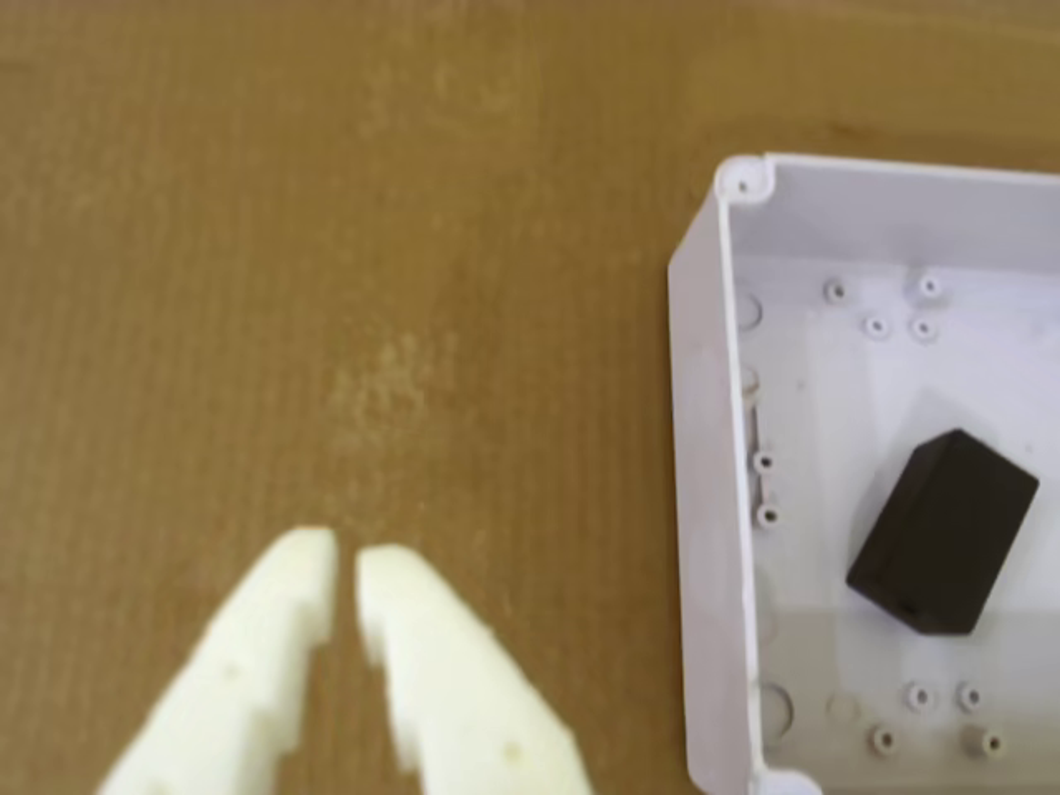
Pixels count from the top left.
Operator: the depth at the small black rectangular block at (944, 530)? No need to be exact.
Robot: approx. 25 centimeters
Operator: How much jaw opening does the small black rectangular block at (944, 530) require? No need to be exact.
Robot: approx. 2 centimeters
